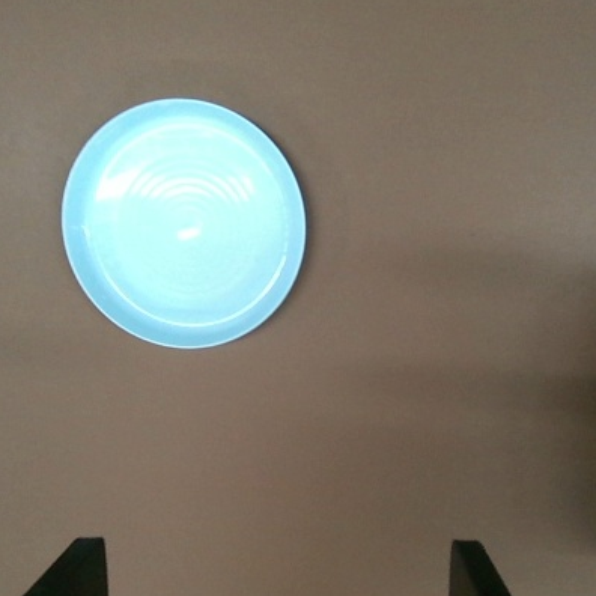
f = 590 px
Give me the width of the blue plate located at (185, 221), please. Report lengths in inches. Roughly is fine.
7 inches

Looking at this photo, what's the depth of the blue plate located at (185, 221) (inches)? Roughly is fine.
18 inches

